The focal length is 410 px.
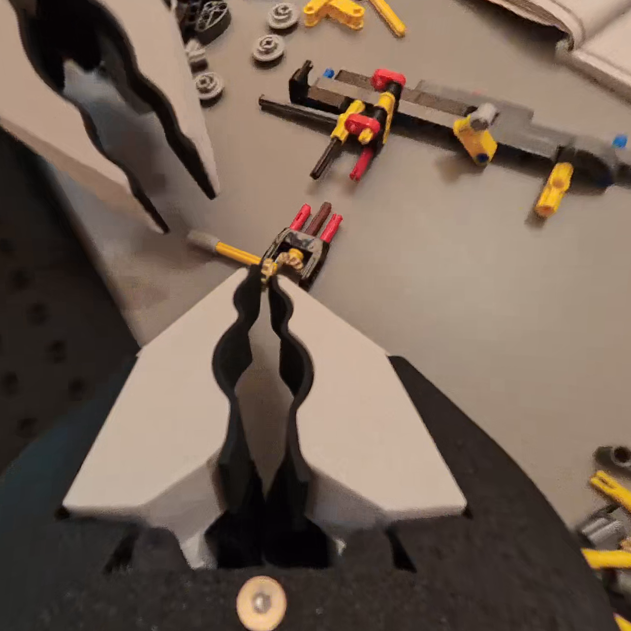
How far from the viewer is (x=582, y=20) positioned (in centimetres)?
20.7

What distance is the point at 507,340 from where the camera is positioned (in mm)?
174

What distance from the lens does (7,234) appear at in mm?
181

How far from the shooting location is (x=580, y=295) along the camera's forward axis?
179 mm

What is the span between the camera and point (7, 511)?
0.189 feet

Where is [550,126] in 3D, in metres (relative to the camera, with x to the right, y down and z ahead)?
(0.106, -0.087, 0.205)

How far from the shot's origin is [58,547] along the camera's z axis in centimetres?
5.5

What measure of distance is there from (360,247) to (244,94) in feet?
0.38

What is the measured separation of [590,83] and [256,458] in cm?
23.1

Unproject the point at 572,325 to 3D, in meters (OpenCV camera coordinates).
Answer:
(0.099, 0.004, 0.175)

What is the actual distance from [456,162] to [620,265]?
0.261ft

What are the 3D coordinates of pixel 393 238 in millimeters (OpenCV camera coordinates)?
(33, -35, 192)

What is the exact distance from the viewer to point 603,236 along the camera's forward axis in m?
0.19

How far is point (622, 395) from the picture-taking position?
0.17 m

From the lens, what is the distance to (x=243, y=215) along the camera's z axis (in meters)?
0.20
